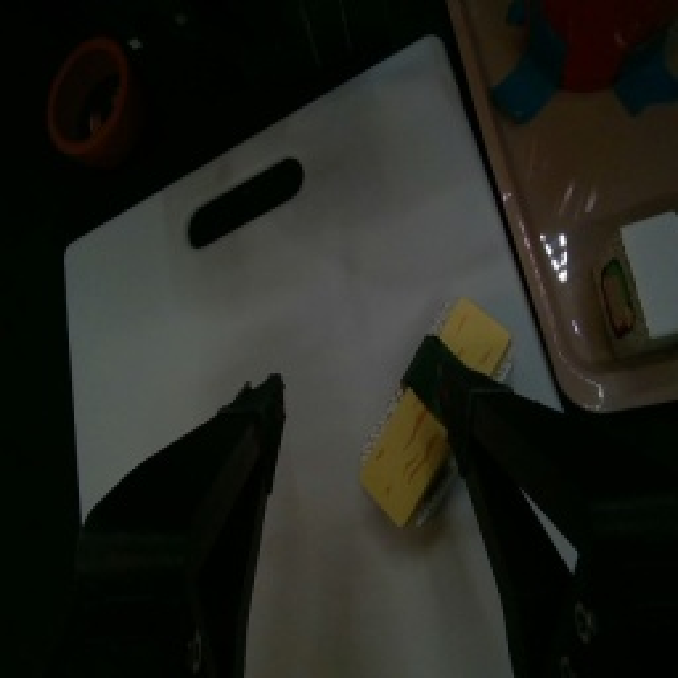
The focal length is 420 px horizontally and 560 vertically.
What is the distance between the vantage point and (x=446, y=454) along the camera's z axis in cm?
16.7

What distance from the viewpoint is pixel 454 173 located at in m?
0.22

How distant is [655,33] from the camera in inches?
7.07

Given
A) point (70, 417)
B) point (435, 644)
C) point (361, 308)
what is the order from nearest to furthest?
point (435, 644) < point (361, 308) < point (70, 417)

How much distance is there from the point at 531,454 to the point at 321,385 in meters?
0.14

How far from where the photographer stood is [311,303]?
0.23 meters

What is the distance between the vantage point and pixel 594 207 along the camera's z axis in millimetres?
201

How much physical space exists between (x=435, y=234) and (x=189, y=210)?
0.514 feet

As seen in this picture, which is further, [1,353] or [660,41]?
[1,353]

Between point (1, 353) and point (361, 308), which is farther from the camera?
point (1, 353)

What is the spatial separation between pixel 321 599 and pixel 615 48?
236mm

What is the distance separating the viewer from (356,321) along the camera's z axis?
0.22 meters

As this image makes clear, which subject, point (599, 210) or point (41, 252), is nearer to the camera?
point (599, 210)

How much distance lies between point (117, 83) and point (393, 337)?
24.4 cm

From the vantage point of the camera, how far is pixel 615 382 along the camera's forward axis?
181 millimetres

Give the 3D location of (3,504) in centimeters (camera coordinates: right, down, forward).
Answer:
(-21.8, 8.1, 26.6)

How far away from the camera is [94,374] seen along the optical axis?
264 millimetres

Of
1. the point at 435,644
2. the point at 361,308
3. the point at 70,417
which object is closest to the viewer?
the point at 435,644

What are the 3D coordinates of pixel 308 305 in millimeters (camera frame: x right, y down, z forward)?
(-18, -13, 233)

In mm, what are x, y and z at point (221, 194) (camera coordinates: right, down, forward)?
(-76, -67, 263)

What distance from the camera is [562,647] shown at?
3.21 inches

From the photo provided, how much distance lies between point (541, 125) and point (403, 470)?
0.15 meters
